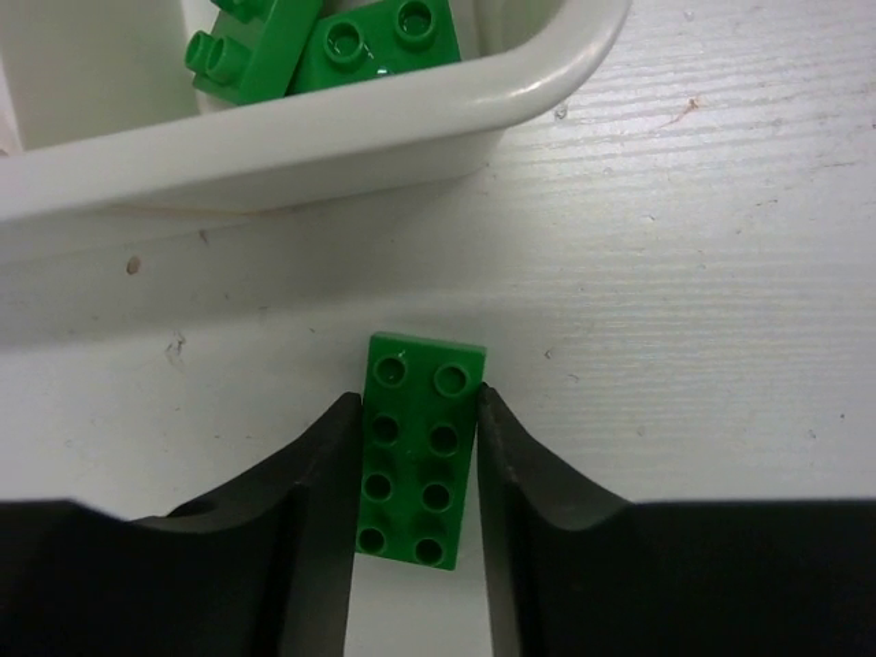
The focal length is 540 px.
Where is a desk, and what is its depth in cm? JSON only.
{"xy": [711, 274], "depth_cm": 14.0}
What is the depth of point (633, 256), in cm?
14.2
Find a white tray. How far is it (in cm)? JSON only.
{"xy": [315, 130], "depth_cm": 5.3}
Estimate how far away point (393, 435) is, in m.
0.145
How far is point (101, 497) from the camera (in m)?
0.172
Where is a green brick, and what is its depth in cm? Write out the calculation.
Location: (418, 459)
Edge pixels: (397, 560), (429, 340)
Apparent size = sqrt((429 - 397)^2 + (560 - 340)^2) = 222 px
True size ≈ 6.1 cm
Depth = focal length * true size / apparent size = 540 * 6.1 / 222 = 14.8 cm
